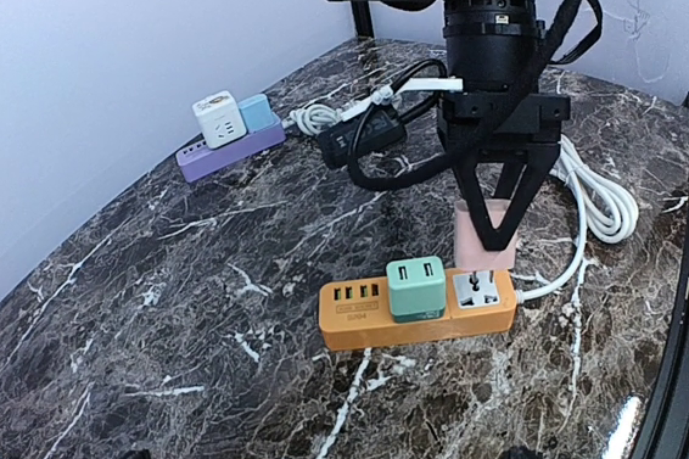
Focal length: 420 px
Jaw opening for the green adapter @ (416,280)? I need it in metres. -> 0.040
Next: the orange power strip @ (357,322) or the green adapter @ (416,280), which is closer to the camera? -> green adapter
From the camera, how far is the pink plug @ (472,258)? I need it in metres. -> 0.265
